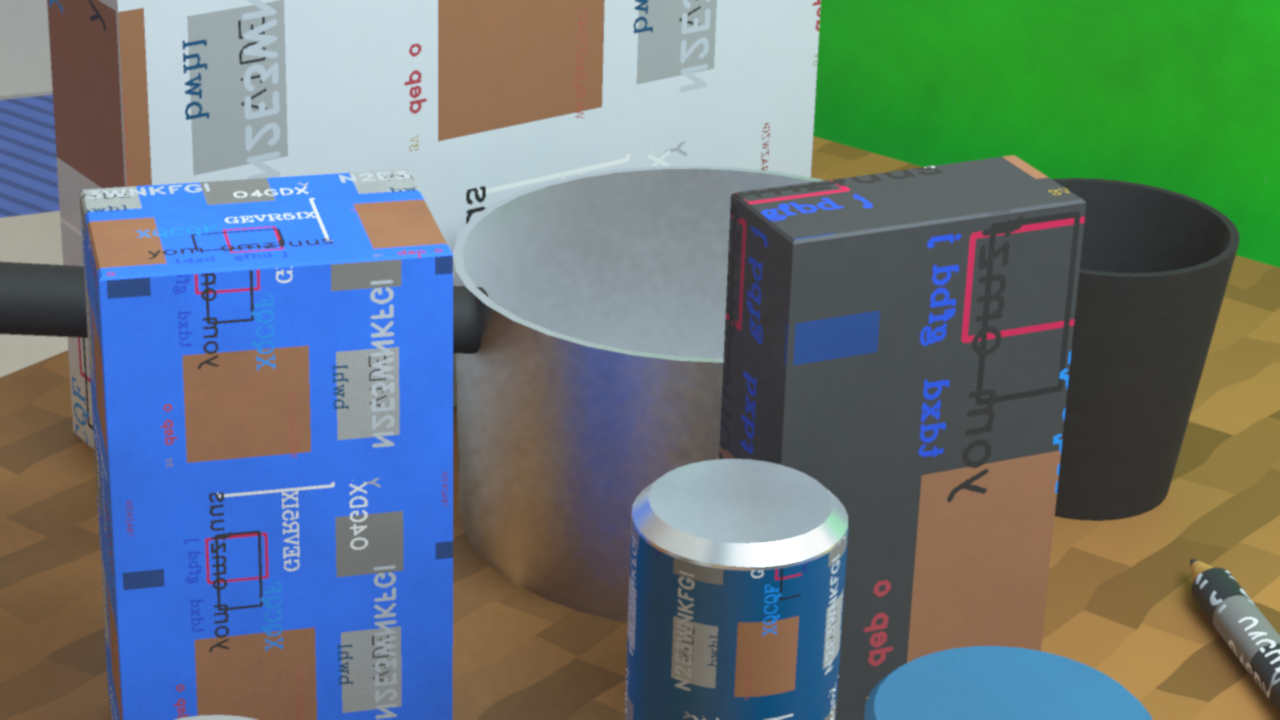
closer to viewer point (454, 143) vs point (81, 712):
point (81, 712)
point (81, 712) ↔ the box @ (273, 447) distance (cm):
14
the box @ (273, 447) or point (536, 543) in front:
box @ (273, 447)
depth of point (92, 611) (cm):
90
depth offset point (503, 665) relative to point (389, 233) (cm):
12
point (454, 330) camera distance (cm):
89
